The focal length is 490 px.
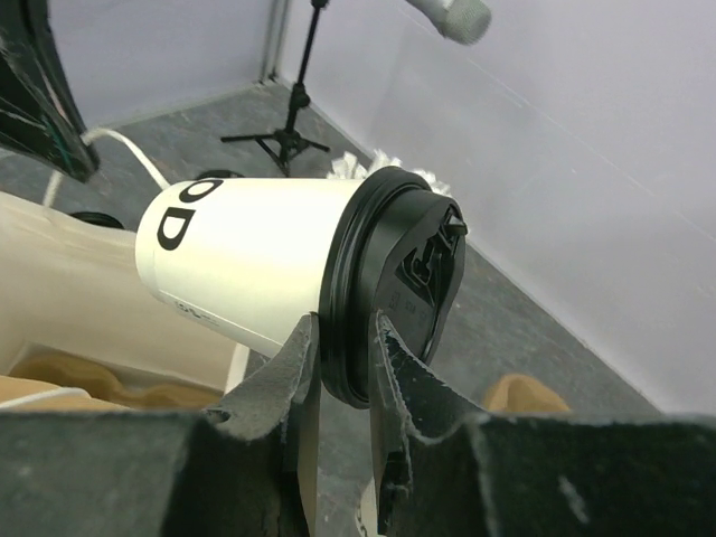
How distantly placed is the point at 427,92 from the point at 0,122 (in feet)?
2.164

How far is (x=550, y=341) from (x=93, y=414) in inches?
30.71

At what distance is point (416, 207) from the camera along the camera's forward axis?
0.163m

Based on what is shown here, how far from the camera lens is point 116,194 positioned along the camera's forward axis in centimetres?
67.0

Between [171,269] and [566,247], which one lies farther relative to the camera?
[566,247]

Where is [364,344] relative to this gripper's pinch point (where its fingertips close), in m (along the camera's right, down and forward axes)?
(0.006, 0.007, 0.004)

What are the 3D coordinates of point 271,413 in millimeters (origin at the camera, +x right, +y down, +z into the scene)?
(-14, 23, 76)

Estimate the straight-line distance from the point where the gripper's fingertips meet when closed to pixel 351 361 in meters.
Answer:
0.014

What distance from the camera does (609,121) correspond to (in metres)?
0.633

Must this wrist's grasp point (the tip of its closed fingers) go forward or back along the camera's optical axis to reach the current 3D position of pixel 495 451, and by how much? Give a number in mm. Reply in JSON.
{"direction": "back", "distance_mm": 117}

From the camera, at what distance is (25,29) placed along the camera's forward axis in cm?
21.7

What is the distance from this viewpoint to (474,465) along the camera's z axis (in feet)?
0.113

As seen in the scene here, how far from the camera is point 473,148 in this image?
2.553 ft

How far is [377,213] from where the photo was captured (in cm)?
16.1

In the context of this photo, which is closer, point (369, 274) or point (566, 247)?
point (369, 274)

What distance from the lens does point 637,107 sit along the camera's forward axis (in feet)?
1.985

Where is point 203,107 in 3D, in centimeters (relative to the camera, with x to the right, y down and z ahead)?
(-27.3, -28.2, 84.5)

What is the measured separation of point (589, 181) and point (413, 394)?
0.688 metres

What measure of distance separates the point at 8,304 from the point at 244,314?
1.164 ft

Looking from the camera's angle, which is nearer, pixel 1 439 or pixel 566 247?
pixel 1 439

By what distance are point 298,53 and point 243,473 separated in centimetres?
100.9

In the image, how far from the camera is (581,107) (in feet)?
2.125

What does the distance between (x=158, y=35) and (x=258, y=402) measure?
0.867 meters

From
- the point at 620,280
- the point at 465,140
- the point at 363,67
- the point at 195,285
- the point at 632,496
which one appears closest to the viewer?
the point at 632,496

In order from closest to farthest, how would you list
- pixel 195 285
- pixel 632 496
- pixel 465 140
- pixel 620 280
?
1. pixel 632 496
2. pixel 195 285
3. pixel 620 280
4. pixel 465 140

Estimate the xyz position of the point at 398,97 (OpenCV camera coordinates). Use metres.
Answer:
(0.070, -0.294, 0.835)

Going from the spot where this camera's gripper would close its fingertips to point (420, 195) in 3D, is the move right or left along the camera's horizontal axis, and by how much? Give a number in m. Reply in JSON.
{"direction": "right", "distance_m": 0.025}
